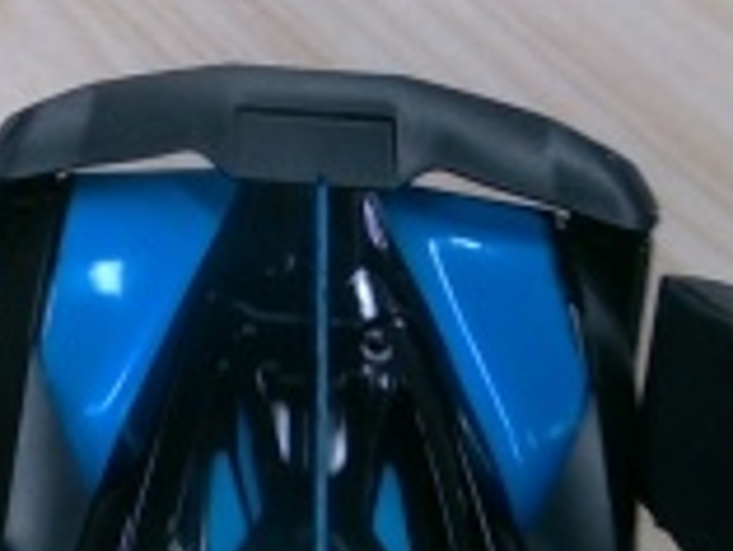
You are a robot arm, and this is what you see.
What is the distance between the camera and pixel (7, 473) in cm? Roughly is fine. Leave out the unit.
8
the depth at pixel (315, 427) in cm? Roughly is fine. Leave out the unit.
8
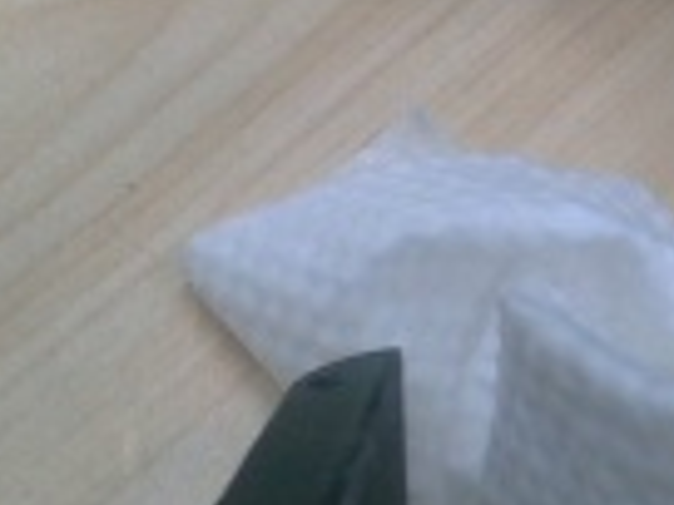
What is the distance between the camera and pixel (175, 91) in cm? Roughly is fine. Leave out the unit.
15
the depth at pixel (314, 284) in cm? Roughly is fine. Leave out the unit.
11
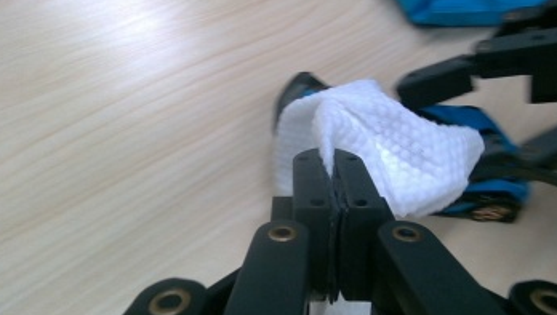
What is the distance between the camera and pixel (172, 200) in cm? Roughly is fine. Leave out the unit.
18
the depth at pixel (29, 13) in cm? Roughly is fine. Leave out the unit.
25
